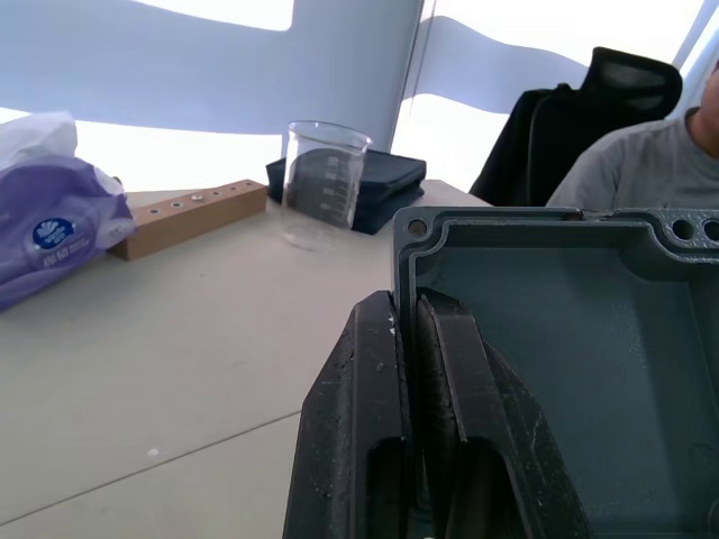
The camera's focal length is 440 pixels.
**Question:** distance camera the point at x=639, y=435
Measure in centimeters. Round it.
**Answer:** 10 cm

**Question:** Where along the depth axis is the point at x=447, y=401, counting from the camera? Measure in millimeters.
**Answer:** 62 mm

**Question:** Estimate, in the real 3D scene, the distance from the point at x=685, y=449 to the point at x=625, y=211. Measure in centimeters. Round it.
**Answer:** 6 cm

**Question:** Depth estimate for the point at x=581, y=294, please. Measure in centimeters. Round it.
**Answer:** 11 cm

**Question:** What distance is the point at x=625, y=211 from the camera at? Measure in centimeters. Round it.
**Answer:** 10 cm

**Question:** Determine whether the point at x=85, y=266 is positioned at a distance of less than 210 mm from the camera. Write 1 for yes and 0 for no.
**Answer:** 0

